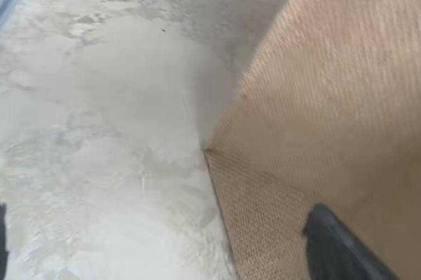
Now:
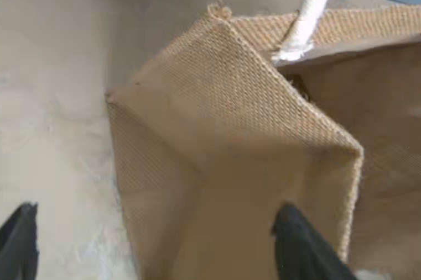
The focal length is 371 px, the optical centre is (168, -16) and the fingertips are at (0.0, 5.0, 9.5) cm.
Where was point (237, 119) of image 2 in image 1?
[389, 76]
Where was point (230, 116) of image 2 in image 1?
[379, 75]
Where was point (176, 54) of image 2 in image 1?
[295, 16]
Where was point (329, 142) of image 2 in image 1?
out of view
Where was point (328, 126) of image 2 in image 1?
out of view
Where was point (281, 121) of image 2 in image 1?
out of view
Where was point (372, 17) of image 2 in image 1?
out of view
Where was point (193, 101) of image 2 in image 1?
[323, 80]
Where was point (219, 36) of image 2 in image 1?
out of view
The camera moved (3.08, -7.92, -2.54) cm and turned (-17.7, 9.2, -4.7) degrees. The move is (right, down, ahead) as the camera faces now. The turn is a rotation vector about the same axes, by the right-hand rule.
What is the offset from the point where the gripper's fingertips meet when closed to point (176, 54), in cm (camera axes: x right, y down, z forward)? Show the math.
Same point in image 1: (295, 16)
Lens distortion: small
Corrected for the turn = (295, 16) rotated by (17.7, -9.2, 4.7) degrees = (234, -91)
Parallax in y = -91 − 54 = -145 px
Pixels from centre = -91 − (-16) = -75 px
Depth = (focal length × move down − pixels from centre × move ahead) ÷ parallax = (371 × (-7.92) − (-75) × (-2.54)) ÷ (-145) = (-2938.32 − 190.5) ÷ (-145) = -3128.82 ÷ (-145) = 21.6 cm
Right of the camera ≈ 0.5 cm
Down from the camera ≈ 3.8 cm
From the fingertips = (right, down, depth) − fingertips = (0.5, 3.8, 21.6) − (0.0, 5.0, 9.5) = (0.5, -1.2, 12.1) cm
Would closing now pinch that exact spot? no
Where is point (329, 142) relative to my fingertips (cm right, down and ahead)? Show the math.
Same point in image 1: out of view, so can't triangulate
Depth by eye ≈ 18.2 cm
Right of the camera ≈ 8.0 cm
Down from the camera ≈ 7.3 cm
From the fingertips = (right, down, depth) − fingertips = (8.0, 7.3, 18.2) − (0.0, 5.0, 9.5) = (8.0, 2.3, 8.7) cm
Would closing now pinch that exact spot? no
